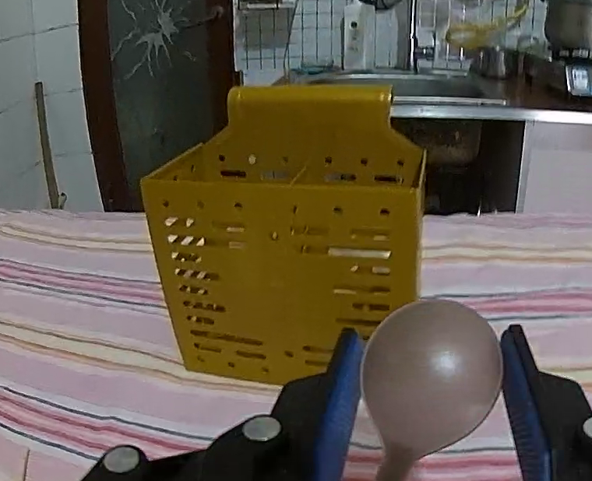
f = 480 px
1. please estimate depth for the spot at (95, 208)
(Unit: metres)
Depth: 1.871 m.
2. please estimate depth for the spot at (569, 75)
(Unit: metres)
Depth: 0.915 m.
3. please estimate depth for the spot at (127, 234)
(Unit: metres)
Depth: 0.479 m.
4. please estimate depth for the spot at (526, 263)
(Unit: metres)
Depth: 0.359 m.
5. please estimate depth for the spot at (120, 140)
(Unit: metres)
Depth: 1.738 m.
6. please estimate depth for the spot at (572, 336)
(Unit: metres)
Depth: 0.278 m.
7. i need the depth for the spot at (94, 86)
(Unit: metres)
Maybe 1.646 m.
8. What's the straight distance from the spot at (569, 75) over to the spot at (127, 234)? (Unit: metres)
Roughly 0.971 m in a straight line.
